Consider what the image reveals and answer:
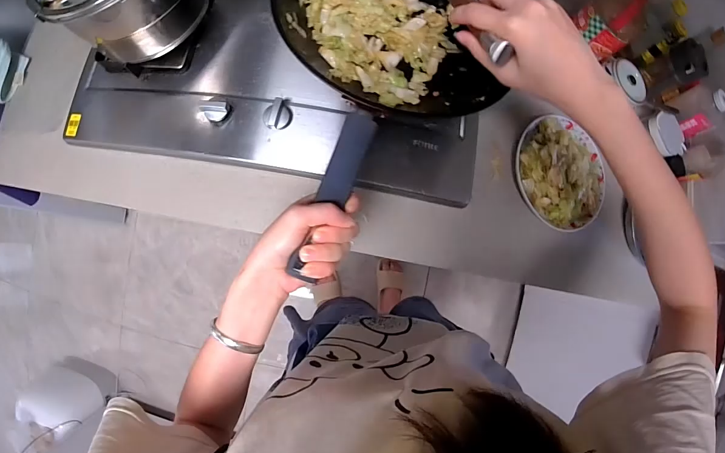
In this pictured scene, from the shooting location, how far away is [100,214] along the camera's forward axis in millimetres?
1318

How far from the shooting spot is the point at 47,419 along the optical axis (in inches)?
34.12

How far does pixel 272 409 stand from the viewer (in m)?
0.252

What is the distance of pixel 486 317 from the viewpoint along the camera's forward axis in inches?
60.69

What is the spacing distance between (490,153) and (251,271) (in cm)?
43.1

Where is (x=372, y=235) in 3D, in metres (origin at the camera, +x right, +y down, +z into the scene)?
(0.014, 0.013, 0.546)

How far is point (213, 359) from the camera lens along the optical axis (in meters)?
0.329

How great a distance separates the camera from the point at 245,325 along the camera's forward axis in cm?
32.8

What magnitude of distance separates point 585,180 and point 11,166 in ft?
3.675

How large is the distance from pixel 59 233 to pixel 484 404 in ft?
6.002

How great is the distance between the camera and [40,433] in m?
0.782

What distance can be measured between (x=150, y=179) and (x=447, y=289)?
1.236 metres

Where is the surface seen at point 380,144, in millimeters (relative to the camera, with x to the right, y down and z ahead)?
(28, -119, 533)

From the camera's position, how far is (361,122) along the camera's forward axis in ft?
1.227

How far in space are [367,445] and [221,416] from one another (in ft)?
0.635

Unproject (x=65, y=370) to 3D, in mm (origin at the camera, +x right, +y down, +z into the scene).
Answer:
(-1370, 673, 1228)

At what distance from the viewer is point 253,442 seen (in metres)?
0.220
